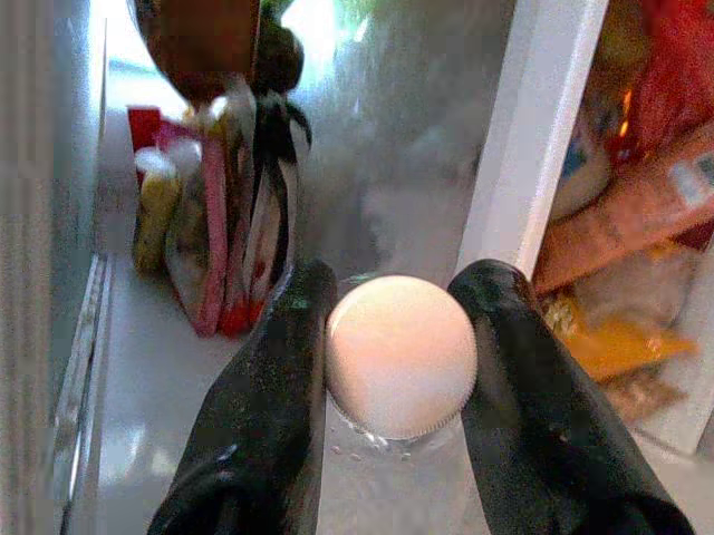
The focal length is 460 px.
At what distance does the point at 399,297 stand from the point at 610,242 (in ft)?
0.840

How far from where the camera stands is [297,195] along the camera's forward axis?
421 mm

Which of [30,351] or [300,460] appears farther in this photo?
[30,351]

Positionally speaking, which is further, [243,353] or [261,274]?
[261,274]

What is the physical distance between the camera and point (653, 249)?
28.7 cm

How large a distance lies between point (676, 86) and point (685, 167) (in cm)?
4.8

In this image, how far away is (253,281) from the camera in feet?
1.398

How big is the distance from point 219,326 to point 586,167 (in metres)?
0.337

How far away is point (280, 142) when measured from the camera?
0.403 metres

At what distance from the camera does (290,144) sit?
1.326ft

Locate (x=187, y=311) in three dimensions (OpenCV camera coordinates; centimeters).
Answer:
(-17.0, 4.6, 43.8)

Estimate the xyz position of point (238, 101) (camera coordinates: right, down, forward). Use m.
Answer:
(-0.110, -0.144, 0.396)

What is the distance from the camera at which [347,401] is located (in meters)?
0.076

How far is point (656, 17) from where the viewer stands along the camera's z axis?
9.45 inches

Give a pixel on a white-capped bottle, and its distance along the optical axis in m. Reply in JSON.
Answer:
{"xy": [399, 340], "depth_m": 0.077}

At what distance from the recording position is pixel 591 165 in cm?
28.7

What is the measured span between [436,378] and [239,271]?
1.210 feet

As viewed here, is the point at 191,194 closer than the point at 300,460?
No
